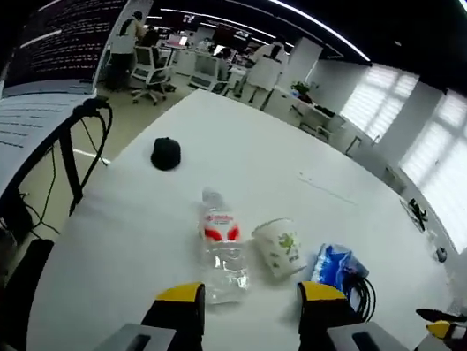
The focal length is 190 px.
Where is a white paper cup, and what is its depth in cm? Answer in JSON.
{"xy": [276, 240], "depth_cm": 26.2}
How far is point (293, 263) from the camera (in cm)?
24.8
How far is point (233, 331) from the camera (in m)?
0.194
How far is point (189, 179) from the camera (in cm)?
35.0
